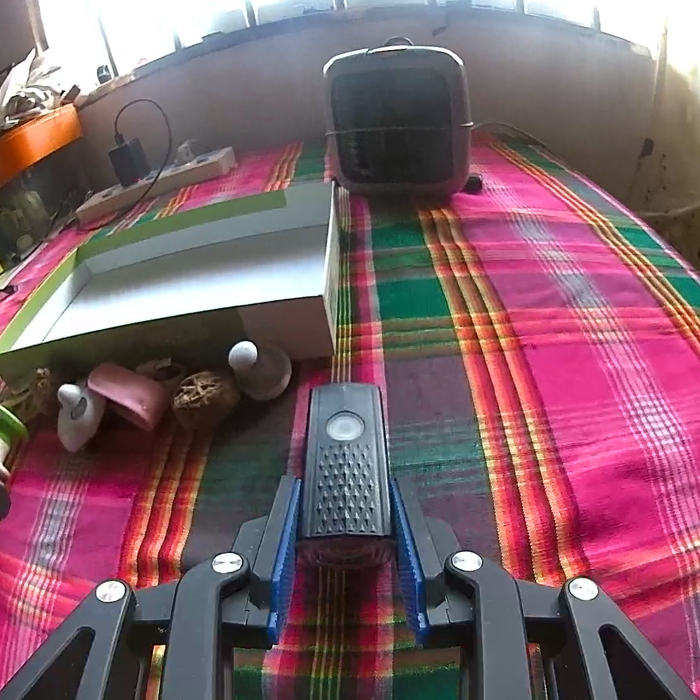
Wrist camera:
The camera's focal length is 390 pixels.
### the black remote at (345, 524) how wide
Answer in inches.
Roughly 1.0 in.

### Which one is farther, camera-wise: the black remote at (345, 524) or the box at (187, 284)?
The box.

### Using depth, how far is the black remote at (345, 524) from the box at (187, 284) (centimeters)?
Roughly 21.6 cm.

